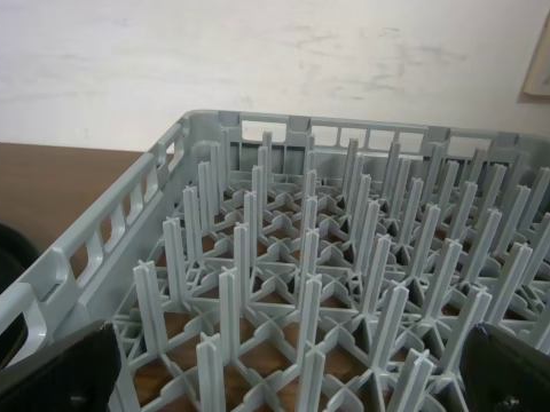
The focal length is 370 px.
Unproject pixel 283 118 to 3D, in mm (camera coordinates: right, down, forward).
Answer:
(12, -119, 504)

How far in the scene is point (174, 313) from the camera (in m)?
0.31

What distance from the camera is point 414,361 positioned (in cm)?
19.0

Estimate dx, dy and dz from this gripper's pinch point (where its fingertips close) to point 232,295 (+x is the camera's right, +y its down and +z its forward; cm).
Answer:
(-3.2, 2.4, 15.0)

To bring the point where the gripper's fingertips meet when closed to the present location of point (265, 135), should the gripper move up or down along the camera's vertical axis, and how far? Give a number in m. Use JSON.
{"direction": "up", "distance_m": 0.121}

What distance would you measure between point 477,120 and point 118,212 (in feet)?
1.77

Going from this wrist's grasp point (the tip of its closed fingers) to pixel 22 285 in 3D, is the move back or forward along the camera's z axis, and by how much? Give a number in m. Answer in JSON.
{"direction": "forward", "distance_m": 0.110}

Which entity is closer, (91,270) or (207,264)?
(91,270)

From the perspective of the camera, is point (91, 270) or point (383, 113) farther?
point (383, 113)

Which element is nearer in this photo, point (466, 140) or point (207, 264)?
point (207, 264)

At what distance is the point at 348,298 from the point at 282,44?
0.39 metres

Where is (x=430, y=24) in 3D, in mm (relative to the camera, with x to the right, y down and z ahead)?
(219, -257, 512)

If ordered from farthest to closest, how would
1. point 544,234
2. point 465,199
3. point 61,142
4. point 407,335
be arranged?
point 61,142, point 465,199, point 544,234, point 407,335

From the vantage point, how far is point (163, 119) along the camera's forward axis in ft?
1.99

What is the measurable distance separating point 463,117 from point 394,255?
0.32 meters

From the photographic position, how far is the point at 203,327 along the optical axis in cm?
29.8

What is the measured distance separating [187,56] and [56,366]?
1.815 ft

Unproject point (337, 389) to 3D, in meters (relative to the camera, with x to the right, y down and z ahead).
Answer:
(0.042, 0.124, 0.248)

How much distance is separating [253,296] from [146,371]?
0.10 m

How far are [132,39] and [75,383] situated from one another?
0.57m

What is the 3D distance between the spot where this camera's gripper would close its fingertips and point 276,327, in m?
0.21

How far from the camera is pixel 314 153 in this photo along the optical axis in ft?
1.65

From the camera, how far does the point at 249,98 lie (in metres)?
0.58

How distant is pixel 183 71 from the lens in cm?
56.7

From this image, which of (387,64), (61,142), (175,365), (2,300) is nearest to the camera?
(2,300)

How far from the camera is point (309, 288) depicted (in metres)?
0.23

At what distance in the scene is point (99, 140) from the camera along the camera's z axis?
63.1 centimetres
